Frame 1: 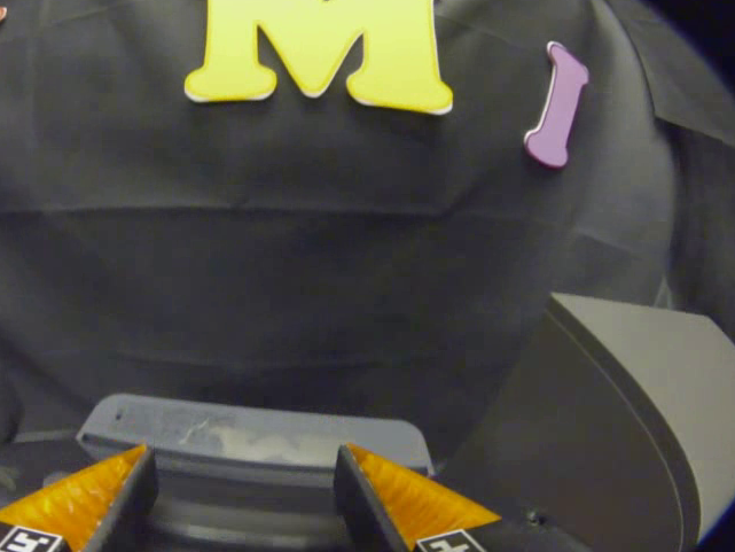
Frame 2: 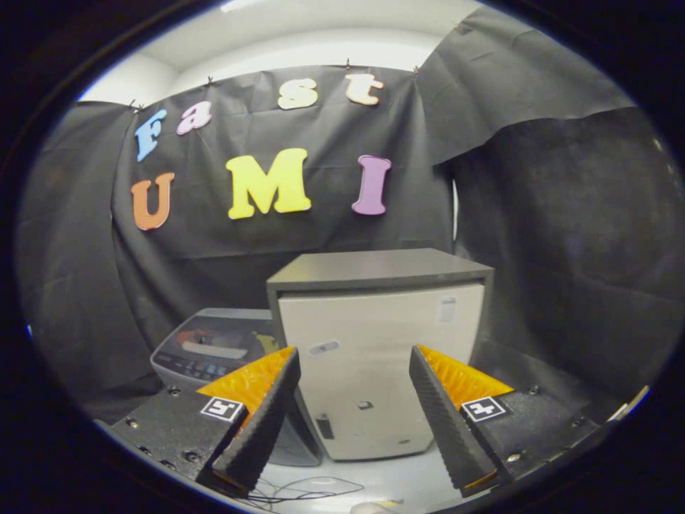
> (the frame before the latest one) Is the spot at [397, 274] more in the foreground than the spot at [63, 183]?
No.
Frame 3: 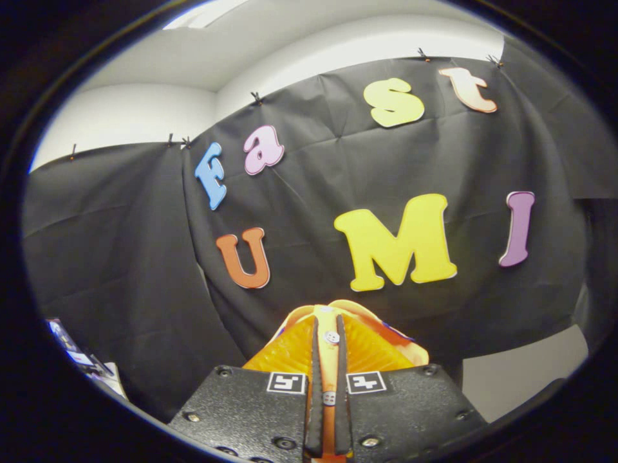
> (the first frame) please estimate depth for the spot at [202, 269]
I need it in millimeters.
Maybe 514mm.
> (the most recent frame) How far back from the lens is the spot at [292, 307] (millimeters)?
Roughly 797mm from the viewpoint.
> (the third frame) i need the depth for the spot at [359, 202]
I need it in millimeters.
The camera is 621mm from the spot at [359, 202].
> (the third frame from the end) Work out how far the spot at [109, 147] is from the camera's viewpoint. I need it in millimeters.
Maybe 381mm.
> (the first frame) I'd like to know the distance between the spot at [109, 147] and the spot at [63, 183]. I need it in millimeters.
I get 96mm.
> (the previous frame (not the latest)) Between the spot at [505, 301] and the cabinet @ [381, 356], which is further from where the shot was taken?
It's the spot at [505, 301].
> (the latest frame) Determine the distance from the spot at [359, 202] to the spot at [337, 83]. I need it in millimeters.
Approximately 545mm.
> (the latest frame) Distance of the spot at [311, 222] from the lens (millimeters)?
Depth: 696mm.
